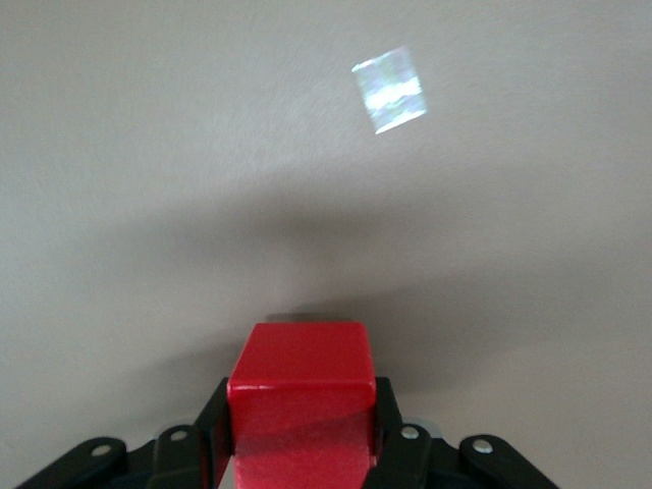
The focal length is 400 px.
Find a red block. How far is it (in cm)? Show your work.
Pixel: (302, 382)
Opposite edges: (229, 405), (374, 405)
Size in pixels = 374 − 229 = 145 px
Real size ≈ 4.8 cm
Depth = focal length × real size ÷ size in pixels = 400 × 4.8 ÷ 145 = 13.2 cm
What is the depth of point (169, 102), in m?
0.168
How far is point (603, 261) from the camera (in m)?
0.188
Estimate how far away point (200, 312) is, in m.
0.186
